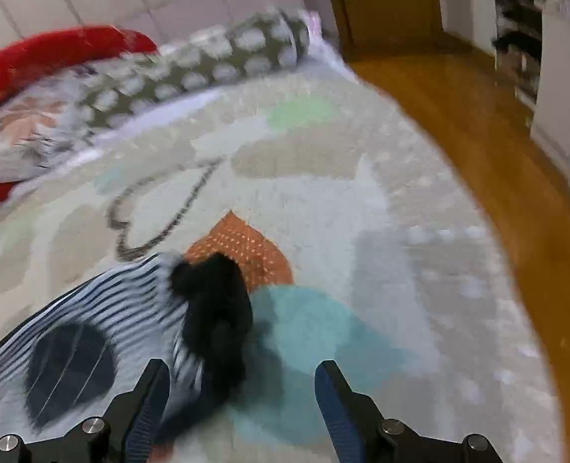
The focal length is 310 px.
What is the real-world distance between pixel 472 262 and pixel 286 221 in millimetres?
126

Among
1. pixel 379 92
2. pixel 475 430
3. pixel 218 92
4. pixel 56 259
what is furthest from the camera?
pixel 218 92

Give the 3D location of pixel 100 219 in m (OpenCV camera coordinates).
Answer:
(-0.188, -0.018, 0.278)

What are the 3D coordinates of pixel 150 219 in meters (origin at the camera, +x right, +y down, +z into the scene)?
(-0.115, -0.013, 0.250)

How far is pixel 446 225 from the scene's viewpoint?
0.622 ft

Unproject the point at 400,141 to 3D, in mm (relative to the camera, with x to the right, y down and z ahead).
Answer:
(109, -86, 266)

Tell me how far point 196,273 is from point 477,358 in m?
0.155

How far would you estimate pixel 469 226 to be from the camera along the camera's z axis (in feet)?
0.636

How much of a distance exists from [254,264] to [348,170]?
104 millimetres

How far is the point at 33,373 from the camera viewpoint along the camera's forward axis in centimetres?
16.0

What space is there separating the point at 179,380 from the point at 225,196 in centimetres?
14.5

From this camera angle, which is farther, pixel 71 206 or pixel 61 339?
pixel 71 206

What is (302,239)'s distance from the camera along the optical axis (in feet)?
0.629

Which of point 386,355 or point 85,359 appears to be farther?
point 85,359

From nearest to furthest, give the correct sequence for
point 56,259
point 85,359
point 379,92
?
point 85,359 < point 56,259 < point 379,92

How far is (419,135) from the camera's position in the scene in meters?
0.284

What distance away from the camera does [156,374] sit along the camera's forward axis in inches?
3.60

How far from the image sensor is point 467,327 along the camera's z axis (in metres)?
0.142

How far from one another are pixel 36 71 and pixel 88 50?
144 millimetres

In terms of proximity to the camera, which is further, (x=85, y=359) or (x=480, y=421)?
(x=85, y=359)

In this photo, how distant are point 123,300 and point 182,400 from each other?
0.231 ft

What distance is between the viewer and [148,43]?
2.322ft

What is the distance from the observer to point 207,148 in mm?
306
